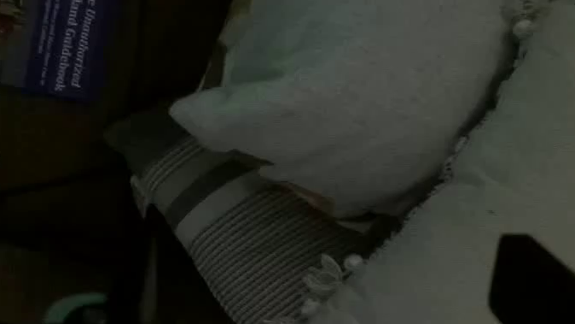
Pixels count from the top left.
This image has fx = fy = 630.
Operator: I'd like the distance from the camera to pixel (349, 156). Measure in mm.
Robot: About 532 mm
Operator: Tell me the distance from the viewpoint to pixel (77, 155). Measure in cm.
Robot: About 75.4 cm
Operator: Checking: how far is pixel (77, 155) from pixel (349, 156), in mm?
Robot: About 382 mm
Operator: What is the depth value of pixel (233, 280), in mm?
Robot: About 587 mm
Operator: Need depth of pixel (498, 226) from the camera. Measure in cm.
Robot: About 48.8 cm
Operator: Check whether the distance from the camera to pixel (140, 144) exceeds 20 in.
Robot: Yes
